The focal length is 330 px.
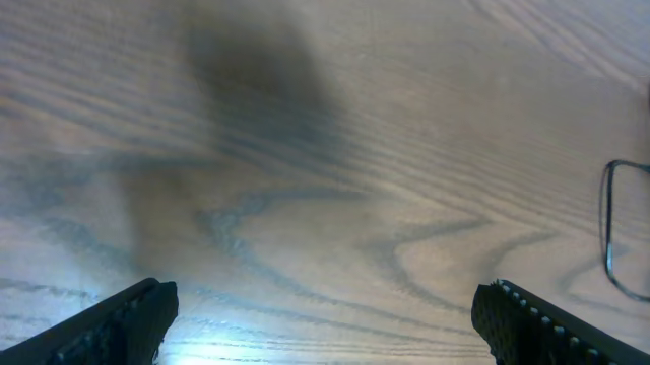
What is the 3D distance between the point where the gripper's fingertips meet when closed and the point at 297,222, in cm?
11.3

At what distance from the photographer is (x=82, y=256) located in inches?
6.40

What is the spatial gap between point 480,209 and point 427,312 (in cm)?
9.4

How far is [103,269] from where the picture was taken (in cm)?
16.5

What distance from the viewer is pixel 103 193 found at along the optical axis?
168 mm

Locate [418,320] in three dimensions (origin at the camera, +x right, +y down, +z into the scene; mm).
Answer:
(65, 98, 233)

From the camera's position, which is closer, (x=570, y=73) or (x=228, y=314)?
(x=228, y=314)

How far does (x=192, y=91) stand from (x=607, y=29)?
17.56 inches

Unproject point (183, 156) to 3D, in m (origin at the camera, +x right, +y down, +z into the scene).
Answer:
(-0.081, -0.015, 0.185)

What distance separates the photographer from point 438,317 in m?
0.239

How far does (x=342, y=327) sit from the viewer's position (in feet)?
0.692

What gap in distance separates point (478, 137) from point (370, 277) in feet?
0.491

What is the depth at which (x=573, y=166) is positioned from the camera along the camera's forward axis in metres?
0.318

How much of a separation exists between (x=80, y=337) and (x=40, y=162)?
0.462ft

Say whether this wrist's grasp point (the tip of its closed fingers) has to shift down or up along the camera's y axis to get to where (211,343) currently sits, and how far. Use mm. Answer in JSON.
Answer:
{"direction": "down", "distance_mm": 55}

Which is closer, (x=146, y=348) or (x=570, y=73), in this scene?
(x=146, y=348)

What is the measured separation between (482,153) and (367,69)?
121mm

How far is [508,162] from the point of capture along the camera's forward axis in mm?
283

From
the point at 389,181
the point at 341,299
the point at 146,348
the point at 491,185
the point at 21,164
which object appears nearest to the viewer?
the point at 146,348

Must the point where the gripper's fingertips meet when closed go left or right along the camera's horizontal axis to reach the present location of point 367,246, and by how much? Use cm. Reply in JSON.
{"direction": "right", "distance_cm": 2.8}

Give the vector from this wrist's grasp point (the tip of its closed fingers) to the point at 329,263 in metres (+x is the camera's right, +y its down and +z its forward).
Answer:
(0.002, 0.018, 0.117)

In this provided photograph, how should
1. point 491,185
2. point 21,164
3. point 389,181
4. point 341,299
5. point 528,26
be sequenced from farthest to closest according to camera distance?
point 528,26, point 491,185, point 389,181, point 341,299, point 21,164

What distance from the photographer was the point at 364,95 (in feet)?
0.770

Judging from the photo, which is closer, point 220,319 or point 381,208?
point 220,319

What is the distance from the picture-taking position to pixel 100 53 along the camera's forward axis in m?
0.174

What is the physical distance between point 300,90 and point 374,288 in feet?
0.462

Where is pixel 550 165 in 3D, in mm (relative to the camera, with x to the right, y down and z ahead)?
(208, -16, 305)
